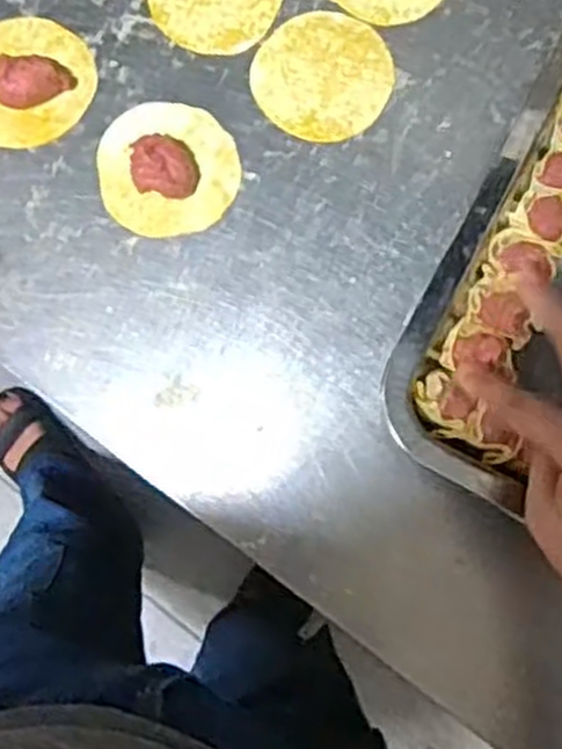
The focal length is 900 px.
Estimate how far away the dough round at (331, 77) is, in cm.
55.5
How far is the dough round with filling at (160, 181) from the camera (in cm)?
53.0
